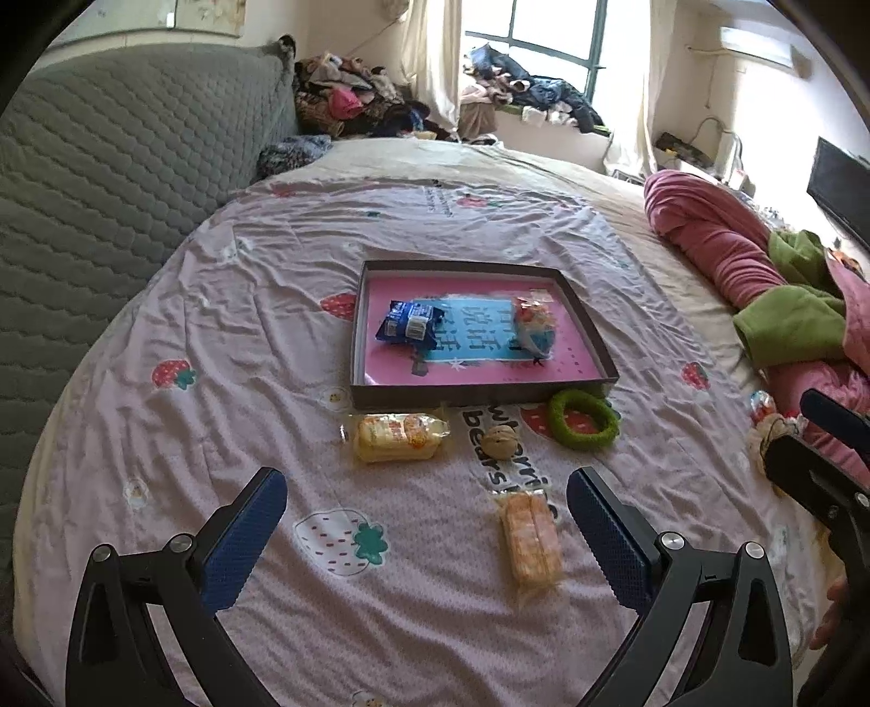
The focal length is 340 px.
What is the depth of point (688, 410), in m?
0.353
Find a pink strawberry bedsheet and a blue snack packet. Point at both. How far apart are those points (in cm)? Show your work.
Pink strawberry bedsheet: pixel (381, 590), depth: about 21.5 cm
Blue snack packet: pixel (409, 322), depth: about 38.5 cm
Offset across the image: about 22.3 cm
Depth offset = 38.5 - 21.5 = 17.0 cm
Total distance = sqrt(offset across the image^2 + depth offset^2) = sqrt(22.3^2 + 17.0^2) = 28.0 cm
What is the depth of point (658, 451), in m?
0.314
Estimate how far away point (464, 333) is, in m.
0.416
